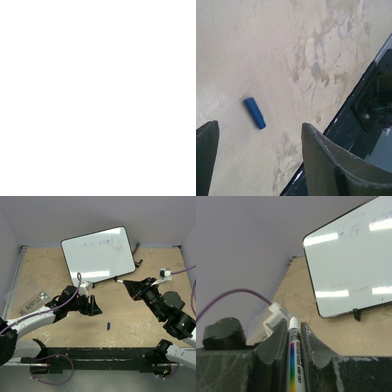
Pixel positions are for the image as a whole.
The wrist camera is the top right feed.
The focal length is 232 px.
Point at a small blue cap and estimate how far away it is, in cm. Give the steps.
Position in the image: (254, 113)
Edges: (247, 98), (262, 128)
Span in the image = √((262 − 247)² + (128 − 98)²) = 34 px
Real span ≈ 4.1 cm
Distance = focal length × real span ÷ span in the image = 232 × 4.1 ÷ 34 = 28.0 cm
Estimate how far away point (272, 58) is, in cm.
29.9
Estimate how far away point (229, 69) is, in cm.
25.9
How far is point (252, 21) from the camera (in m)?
0.28
